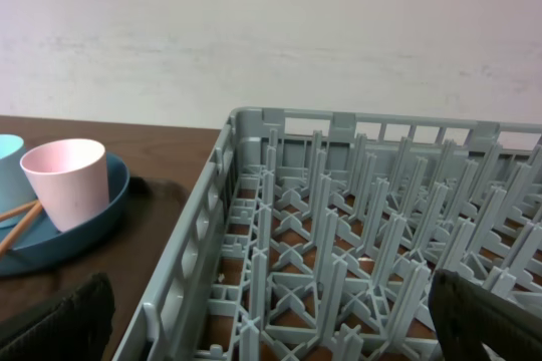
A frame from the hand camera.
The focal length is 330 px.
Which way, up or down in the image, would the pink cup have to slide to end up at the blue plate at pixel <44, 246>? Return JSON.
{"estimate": "down"}
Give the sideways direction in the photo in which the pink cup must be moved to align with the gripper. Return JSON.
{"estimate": "right"}
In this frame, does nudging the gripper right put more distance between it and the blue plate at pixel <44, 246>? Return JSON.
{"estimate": true}
